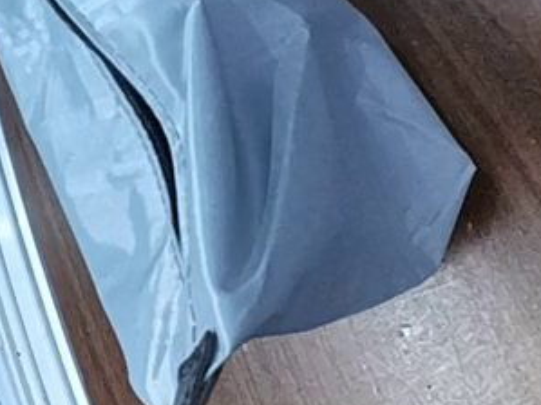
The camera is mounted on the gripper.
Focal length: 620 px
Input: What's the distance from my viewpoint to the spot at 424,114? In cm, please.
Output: 16 cm
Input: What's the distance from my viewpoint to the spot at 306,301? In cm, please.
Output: 12 cm
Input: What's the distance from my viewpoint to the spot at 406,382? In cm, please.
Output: 19 cm
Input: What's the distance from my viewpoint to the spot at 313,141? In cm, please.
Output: 13 cm
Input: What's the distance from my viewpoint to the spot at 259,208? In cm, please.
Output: 11 cm
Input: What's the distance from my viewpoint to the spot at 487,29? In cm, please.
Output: 17 cm
